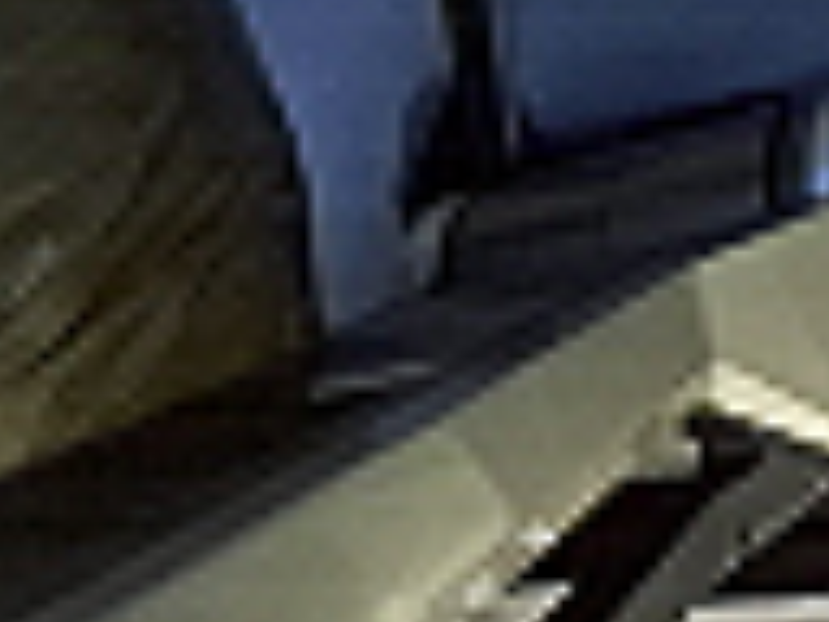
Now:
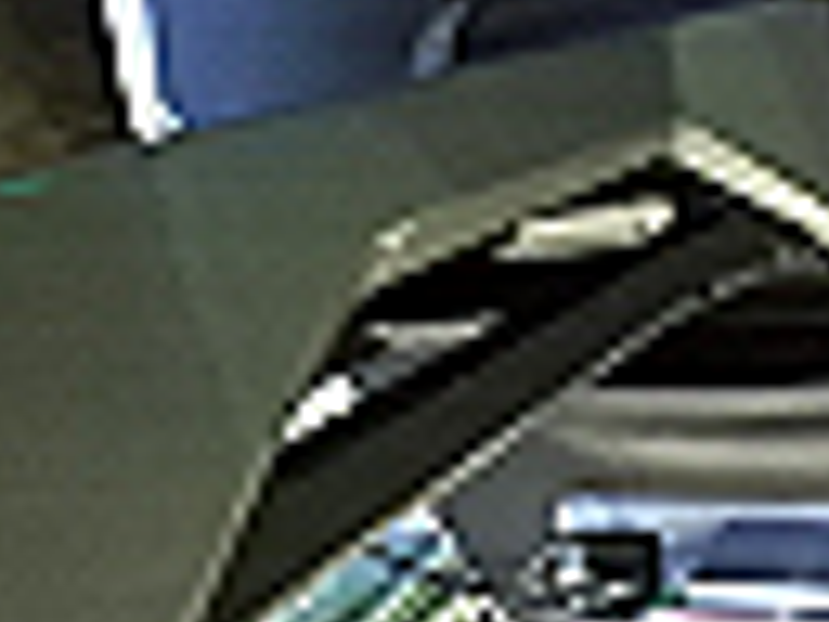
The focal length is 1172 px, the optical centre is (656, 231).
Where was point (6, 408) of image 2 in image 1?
out of view
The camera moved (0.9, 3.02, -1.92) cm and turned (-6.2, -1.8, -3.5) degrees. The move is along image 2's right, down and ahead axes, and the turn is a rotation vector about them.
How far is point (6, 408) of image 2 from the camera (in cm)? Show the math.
In image 1: out of view, so can't triangulate
Estimated depth ≈ 12.3 cm
